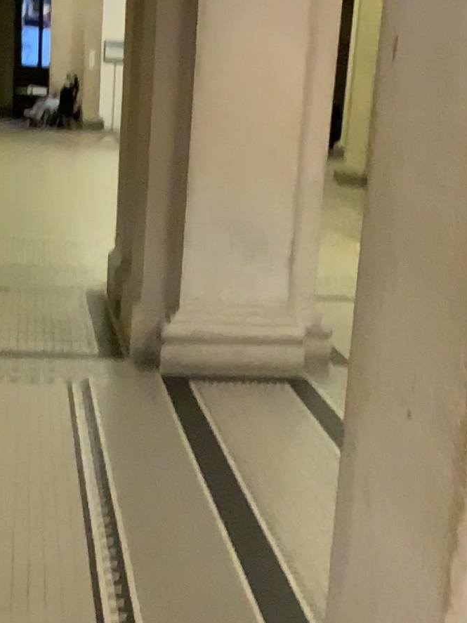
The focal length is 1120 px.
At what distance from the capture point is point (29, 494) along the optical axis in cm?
370

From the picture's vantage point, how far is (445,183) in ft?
5.00

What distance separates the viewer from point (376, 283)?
1789mm

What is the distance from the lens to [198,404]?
16.0 ft

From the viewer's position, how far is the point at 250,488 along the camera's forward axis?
12.9ft

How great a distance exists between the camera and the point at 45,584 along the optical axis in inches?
121

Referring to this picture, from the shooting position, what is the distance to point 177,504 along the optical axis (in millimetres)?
3723

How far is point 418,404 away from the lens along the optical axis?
1.60 metres

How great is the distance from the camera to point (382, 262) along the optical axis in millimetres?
1765
